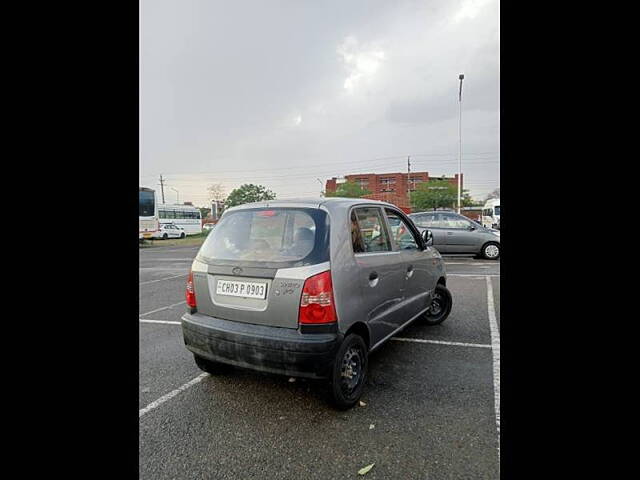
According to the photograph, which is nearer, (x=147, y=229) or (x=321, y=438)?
(x=321, y=438)

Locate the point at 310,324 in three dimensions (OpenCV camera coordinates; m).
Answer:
(-0.07, 0.60, 2.65)

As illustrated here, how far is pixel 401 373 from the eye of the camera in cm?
351

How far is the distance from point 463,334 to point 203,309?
10.6 ft

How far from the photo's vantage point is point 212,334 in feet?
9.52

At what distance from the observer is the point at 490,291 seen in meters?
7.22

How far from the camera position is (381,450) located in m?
2.36

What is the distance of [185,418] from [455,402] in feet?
6.86

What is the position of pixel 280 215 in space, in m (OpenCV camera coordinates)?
(-0.32, -0.20, 3.06)

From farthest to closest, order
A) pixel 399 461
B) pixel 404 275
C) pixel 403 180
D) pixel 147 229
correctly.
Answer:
pixel 403 180 > pixel 147 229 > pixel 404 275 > pixel 399 461

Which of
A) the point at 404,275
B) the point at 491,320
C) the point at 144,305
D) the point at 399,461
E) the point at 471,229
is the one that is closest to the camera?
the point at 399,461

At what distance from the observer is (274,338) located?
266 cm

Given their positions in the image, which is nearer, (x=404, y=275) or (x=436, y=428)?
(x=436, y=428)

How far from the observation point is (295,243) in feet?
9.36

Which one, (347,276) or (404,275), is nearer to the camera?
(347,276)

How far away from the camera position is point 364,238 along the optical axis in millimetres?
3246

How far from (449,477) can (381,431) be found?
56cm

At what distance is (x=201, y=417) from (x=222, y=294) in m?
0.93

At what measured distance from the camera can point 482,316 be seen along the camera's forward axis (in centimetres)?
546

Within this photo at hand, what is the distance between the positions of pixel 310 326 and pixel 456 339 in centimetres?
255

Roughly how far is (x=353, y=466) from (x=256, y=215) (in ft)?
6.41

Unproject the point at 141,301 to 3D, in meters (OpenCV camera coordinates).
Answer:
(-3.45, 1.19, 7.19)

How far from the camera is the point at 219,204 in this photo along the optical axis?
48.5m
